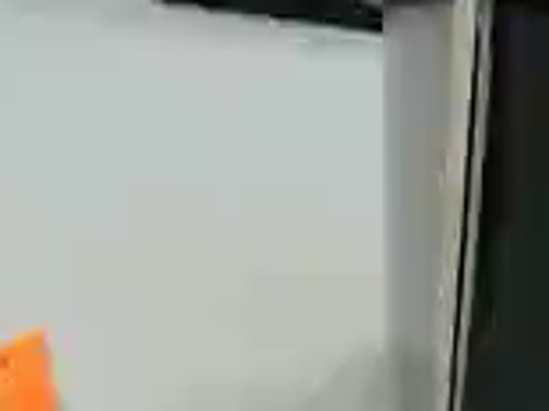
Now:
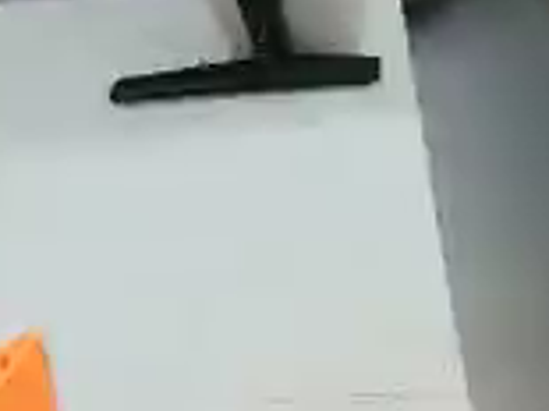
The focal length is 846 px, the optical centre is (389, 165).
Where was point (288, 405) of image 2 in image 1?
[235, 278]
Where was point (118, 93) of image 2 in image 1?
out of view
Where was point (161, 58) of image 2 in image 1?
out of view
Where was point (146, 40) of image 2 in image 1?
out of view
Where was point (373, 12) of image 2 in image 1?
out of view
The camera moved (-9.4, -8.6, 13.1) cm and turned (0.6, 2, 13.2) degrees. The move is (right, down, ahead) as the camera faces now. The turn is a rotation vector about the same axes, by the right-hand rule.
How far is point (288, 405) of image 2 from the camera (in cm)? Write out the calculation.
In image 1: (235, 278)
Lens distortion: small
Corrected for the turn = (235, 278) rotated by (-0.6, -2, -13.2) degrees = (235, 324)
Shift in y = 324 − 405 = -81 px
Pixels from centre = 324 − 165 = 159 px
Depth = (focal length × move down − pixels from centre × move ahead) / shift = (846 × (-8.6) − 159 × 13.1) / (-81) = (-7275.6 − 2082.9) / (-81) = -9358.5 / (-81) = 115.5 cm
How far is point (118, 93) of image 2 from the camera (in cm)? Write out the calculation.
In image 1: out of view, so can't triangulate
Estimated depth ≈ 177.1 cm
